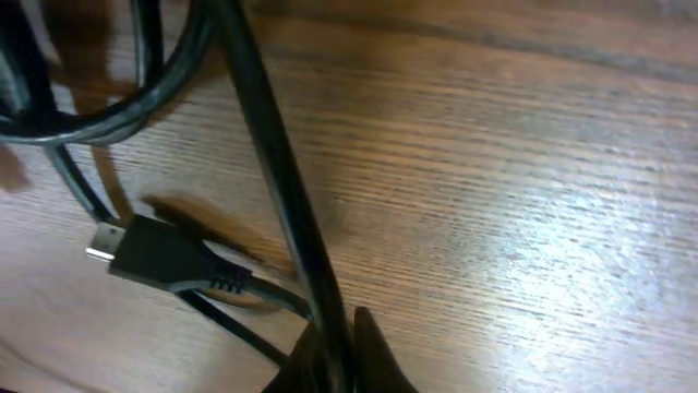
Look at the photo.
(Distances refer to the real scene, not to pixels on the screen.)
Query: Work out how far the spot at (449, 62) is from the spot at (519, 300). Roughly is fine.
Result: approximately 8 cm
Query: Determine whether the spot at (377, 16) is positioned farther from the camera than the plug at (164, 257). Return a boolean.
Result: false
Query: How far does the spot at (449, 62) lie from the point of view of this shot? Roughly is fine.
Result: approximately 8 cm
